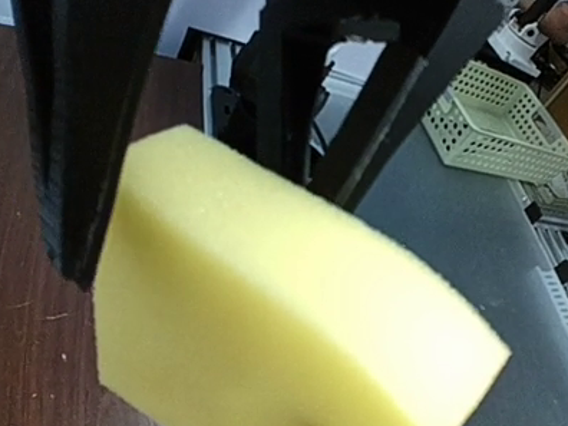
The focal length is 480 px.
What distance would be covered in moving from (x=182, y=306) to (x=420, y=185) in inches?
22.26

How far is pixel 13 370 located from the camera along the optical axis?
0.948ft

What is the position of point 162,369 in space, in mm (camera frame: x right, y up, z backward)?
(-28, -35, -102)

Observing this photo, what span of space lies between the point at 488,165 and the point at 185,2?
1.634ft

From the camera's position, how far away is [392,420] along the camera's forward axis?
67 mm

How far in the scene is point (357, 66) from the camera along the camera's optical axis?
0.695 m

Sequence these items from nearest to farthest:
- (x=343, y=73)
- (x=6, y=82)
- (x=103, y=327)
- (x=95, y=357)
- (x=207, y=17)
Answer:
(x=103, y=327)
(x=95, y=357)
(x=6, y=82)
(x=207, y=17)
(x=343, y=73)

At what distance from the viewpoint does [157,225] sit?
0.274 ft

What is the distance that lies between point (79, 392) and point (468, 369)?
0.304 m

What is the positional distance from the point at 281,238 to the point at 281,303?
0.037 feet

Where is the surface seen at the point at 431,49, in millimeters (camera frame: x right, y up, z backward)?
(30, 34, -91)

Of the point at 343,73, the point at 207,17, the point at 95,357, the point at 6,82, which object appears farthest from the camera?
the point at 343,73

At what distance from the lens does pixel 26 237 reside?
354mm

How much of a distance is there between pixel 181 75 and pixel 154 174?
0.506 m

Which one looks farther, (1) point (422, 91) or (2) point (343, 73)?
(2) point (343, 73)

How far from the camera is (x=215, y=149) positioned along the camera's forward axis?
0.094m

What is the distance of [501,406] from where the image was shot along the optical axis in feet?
1.401

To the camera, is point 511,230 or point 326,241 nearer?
point 326,241

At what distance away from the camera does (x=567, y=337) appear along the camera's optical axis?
537 mm

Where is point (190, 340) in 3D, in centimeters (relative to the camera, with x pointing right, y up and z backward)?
(-1.8, -2.4, -9.0)

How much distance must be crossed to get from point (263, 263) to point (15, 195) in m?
0.373

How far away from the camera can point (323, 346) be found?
7.0cm

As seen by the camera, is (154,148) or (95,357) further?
(95,357)
